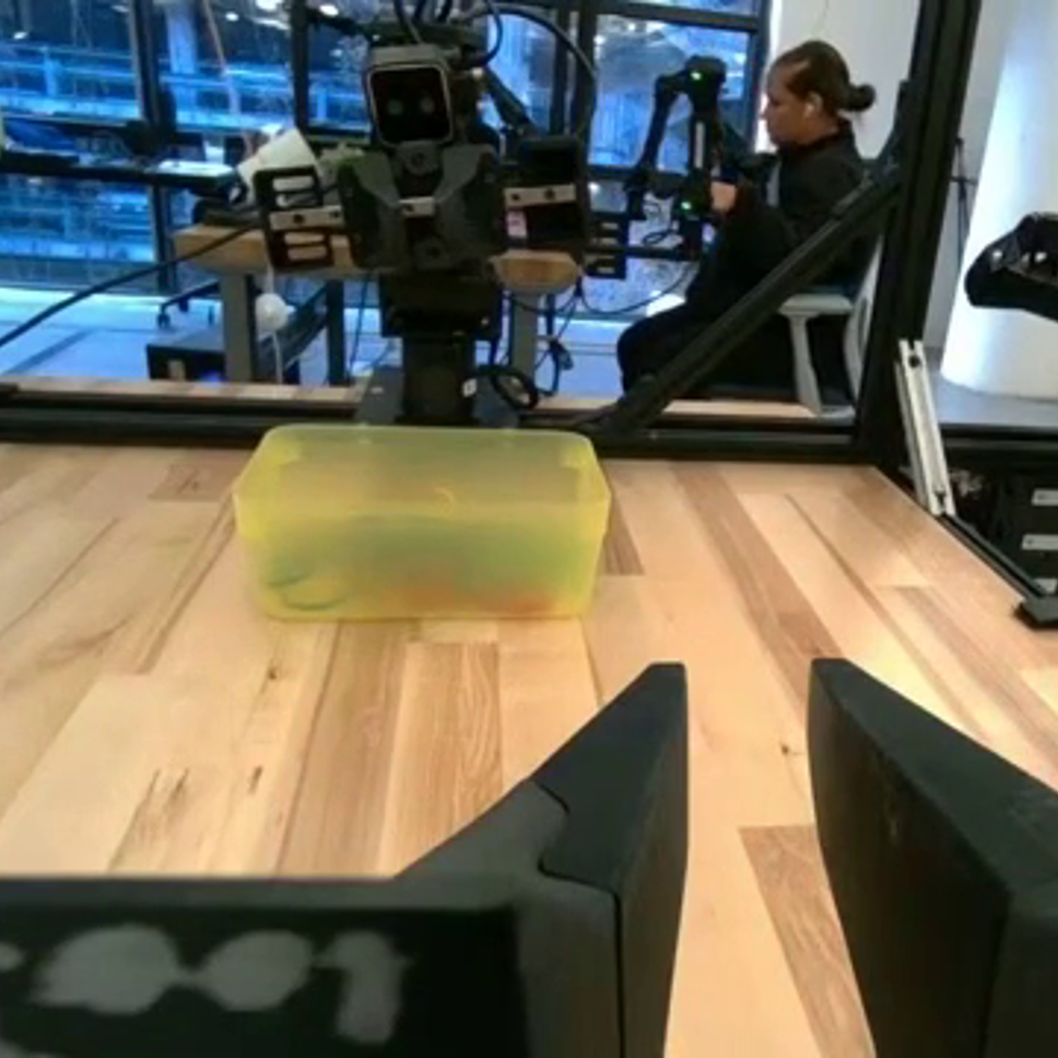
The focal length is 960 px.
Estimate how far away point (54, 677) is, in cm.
41.8
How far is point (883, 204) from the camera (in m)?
0.725
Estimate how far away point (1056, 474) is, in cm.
83.1
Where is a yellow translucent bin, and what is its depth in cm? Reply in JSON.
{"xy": [407, 518], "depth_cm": 46.7}
